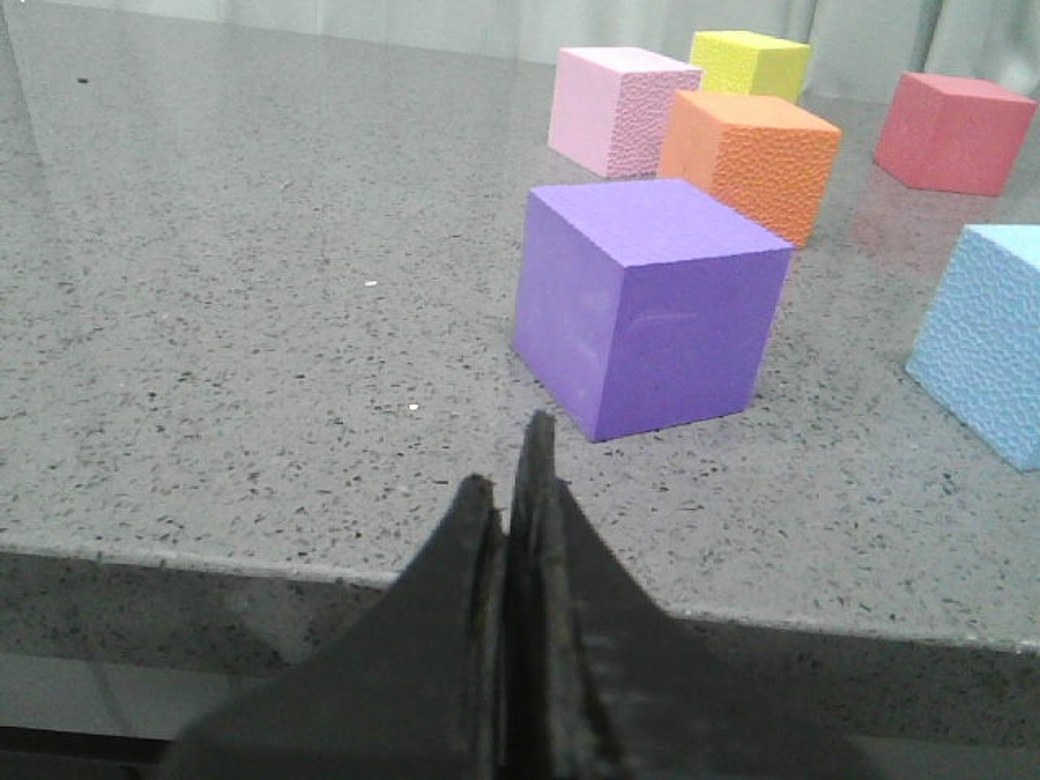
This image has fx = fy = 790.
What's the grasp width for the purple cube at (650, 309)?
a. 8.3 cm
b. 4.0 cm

a

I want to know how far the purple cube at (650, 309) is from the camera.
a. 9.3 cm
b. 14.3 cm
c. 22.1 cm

c

